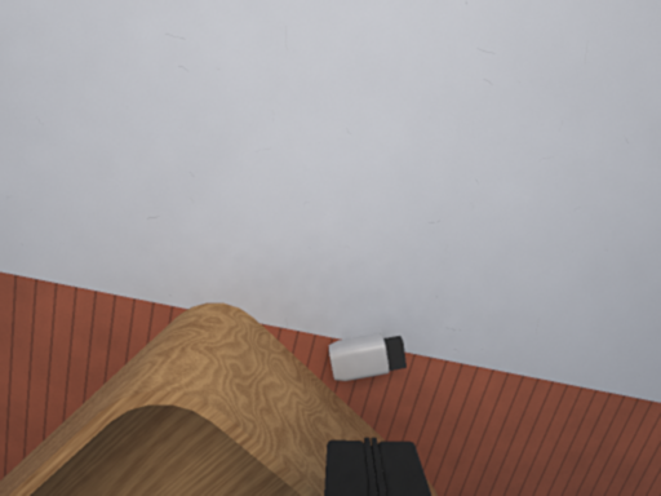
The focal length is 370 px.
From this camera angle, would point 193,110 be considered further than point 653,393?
No

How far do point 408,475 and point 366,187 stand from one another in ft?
0.47

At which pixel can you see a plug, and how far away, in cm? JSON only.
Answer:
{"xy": [367, 357], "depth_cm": 21.2}

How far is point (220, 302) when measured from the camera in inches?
8.53

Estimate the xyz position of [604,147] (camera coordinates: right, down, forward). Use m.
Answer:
(0.154, -0.056, 0.208)

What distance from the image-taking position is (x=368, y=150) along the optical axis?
0.657 feet

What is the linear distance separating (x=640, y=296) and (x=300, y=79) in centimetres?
24.4

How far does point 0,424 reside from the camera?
0.23 metres

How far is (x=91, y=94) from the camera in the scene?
186 millimetres

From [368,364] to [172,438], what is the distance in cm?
13.4

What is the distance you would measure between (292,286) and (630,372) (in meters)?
0.23

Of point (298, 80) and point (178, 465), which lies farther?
point (178, 465)

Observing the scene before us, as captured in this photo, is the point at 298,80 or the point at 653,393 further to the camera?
the point at 653,393

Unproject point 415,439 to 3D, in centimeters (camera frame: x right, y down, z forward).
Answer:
(5.7, 12.9, 24.8)

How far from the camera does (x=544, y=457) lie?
258 mm

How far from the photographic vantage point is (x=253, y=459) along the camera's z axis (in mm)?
240

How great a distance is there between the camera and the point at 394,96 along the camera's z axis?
0.638 ft

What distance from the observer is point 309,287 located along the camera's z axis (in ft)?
0.71
